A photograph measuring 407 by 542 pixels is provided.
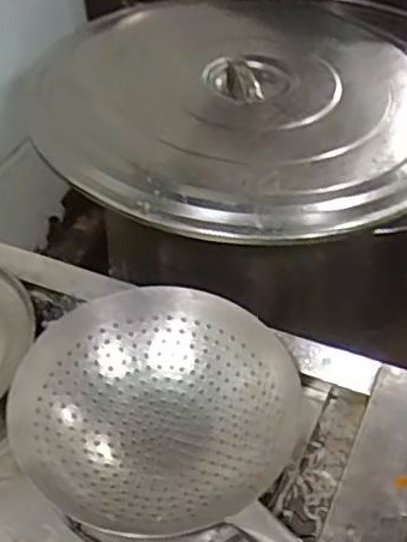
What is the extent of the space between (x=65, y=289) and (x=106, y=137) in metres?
0.208

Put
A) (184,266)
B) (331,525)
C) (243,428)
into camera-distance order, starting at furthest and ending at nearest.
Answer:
1. (184,266)
2. (243,428)
3. (331,525)

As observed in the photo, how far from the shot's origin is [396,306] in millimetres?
1008

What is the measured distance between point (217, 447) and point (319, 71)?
0.582 m

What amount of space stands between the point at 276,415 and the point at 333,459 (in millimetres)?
88

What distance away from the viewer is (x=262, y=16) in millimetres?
1175

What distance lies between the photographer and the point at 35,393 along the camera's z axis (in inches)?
29.24

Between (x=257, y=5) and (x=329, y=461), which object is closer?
(x=329, y=461)

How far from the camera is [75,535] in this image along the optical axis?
0.692 metres

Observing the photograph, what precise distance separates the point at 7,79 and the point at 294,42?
59.2cm

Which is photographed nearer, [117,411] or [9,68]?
[117,411]

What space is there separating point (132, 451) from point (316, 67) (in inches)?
24.31

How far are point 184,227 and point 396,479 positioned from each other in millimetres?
360

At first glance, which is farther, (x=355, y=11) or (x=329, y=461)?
(x=355, y=11)

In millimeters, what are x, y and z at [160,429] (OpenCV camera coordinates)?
(-50, 183, 782)

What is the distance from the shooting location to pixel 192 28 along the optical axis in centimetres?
117.7

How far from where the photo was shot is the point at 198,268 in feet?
3.181

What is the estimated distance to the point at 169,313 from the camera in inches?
32.27

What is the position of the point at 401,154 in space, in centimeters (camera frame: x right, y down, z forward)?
(25.5, -15.0, 90.3)

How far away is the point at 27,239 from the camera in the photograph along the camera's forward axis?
1.631 metres

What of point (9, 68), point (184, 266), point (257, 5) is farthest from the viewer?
point (9, 68)

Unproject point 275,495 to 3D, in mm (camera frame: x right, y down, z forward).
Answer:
(78, 243, 727)

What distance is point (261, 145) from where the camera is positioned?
86.7 centimetres
